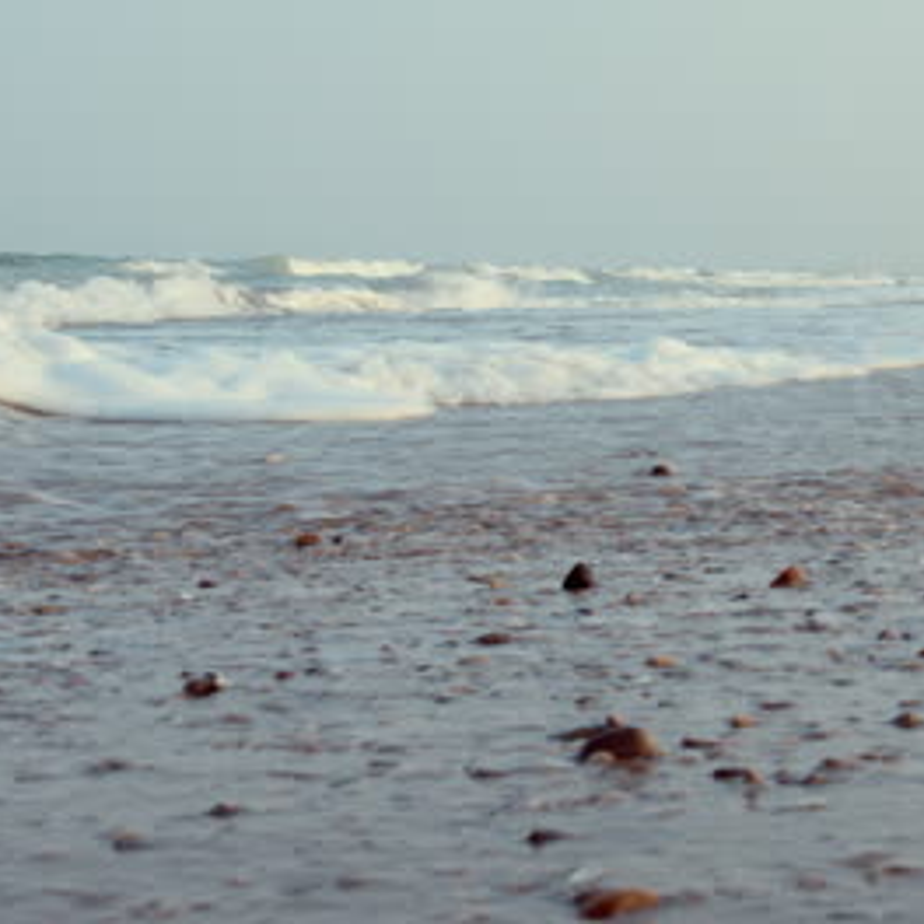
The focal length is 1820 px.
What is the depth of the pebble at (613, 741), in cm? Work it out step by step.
Edge pixels: (578, 749), (659, 749)
Physical size ≈ 10.6 cm
Apparent size = 659 - 578 = 81 px
Depth = focal length * physical size / apparent size = 1820 * 10.6 / 81 = 238.2 cm
